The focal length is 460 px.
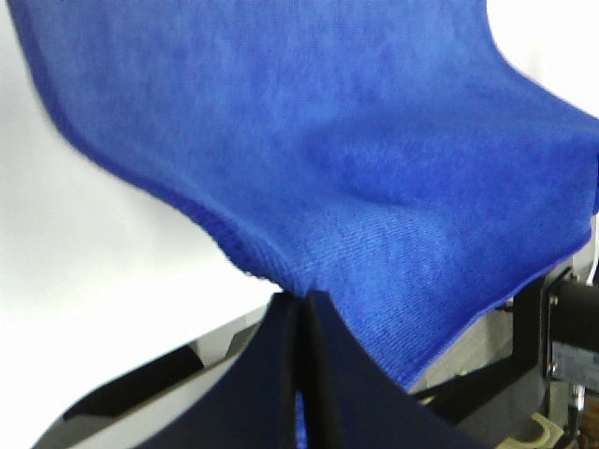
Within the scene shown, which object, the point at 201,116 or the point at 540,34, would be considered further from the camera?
the point at 540,34

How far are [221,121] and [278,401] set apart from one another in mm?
150

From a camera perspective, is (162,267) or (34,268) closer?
(34,268)

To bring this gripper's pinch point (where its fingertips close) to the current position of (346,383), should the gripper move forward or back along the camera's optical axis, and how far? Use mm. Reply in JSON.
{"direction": "back", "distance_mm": 44}

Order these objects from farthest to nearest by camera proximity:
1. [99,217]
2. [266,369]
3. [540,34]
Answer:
[540,34], [99,217], [266,369]

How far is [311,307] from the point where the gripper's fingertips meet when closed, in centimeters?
1.8

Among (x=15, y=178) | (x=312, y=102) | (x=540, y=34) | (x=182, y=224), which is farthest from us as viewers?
(x=540, y=34)

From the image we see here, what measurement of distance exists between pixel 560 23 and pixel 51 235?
1.644 ft

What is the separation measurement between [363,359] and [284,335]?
0.017m

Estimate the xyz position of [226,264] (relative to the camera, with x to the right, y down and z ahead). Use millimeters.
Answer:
(-34, 29, 220)

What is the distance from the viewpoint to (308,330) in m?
0.097

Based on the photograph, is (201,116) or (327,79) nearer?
(201,116)

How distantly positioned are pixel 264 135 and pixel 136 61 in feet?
0.209

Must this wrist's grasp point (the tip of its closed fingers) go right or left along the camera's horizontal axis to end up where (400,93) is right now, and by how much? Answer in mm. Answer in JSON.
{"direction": "right", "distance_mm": 62}

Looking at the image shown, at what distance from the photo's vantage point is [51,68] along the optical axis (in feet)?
0.515

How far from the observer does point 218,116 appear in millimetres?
202

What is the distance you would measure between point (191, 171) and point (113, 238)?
40 millimetres

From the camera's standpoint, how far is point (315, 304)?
0.107 m

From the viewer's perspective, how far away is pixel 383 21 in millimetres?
274

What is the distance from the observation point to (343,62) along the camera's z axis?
0.833 ft

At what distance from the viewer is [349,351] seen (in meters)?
0.087

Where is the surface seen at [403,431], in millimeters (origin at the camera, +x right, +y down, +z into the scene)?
(14, 30, 62)

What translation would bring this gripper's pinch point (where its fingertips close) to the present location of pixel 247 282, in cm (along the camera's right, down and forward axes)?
(-2.5, 0.7, 10.9)

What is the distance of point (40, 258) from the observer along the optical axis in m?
0.165

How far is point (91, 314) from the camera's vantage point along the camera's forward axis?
0.587ft

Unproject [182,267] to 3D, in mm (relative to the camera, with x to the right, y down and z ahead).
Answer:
(-51, 28, 204)

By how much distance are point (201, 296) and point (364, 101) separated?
138 millimetres
